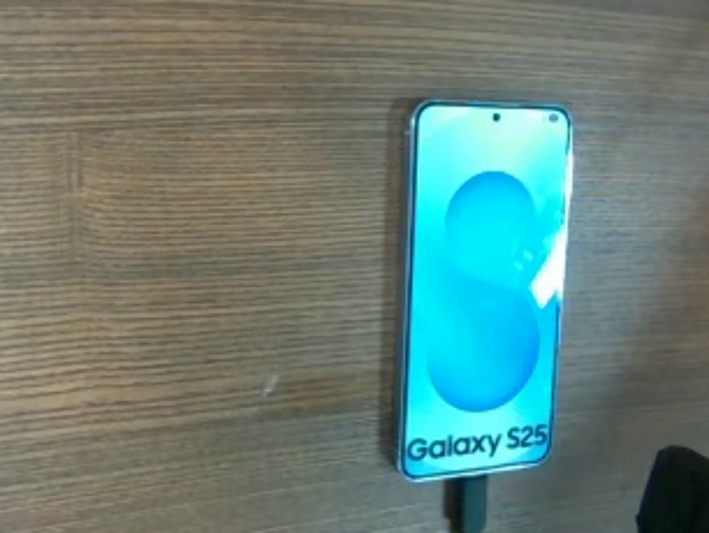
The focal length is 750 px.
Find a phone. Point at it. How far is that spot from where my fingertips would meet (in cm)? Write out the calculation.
Where the fingertips would meet: at (276, 488), depth ≈ 9.5 cm
Phone: at (492, 147), depth ≈ 28.7 cm
Ahead = object depth − fingertip depth = 28.7 − 9.5 = 19.2 cm
Right of the fingertips ≈ 8.1 cm
Down from the fingertips ≈ -6.2 cm
Distance = √(ahead² + right² + down²) = √(19.2² + 8.1² + (-6.2)²) = 21.7 cm
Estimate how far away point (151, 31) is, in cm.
25.2
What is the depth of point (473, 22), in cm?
29.0
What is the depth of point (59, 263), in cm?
24.9
